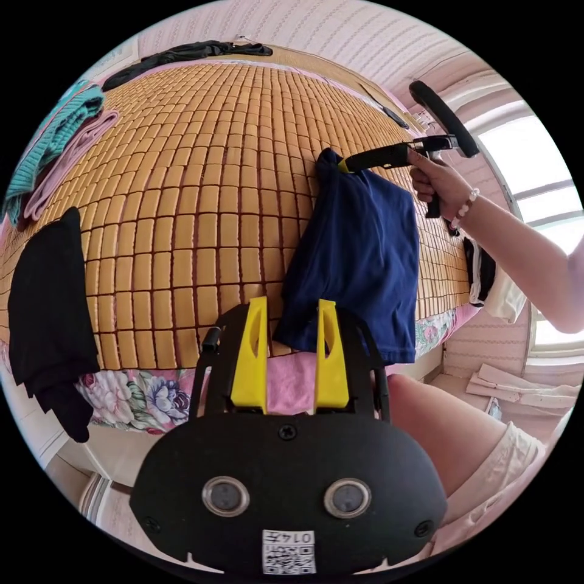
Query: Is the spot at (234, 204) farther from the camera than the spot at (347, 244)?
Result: no
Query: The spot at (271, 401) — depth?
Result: Roughly 20.7 cm from the viewpoint.
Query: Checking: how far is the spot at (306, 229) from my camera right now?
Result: Close to 23.1 cm.
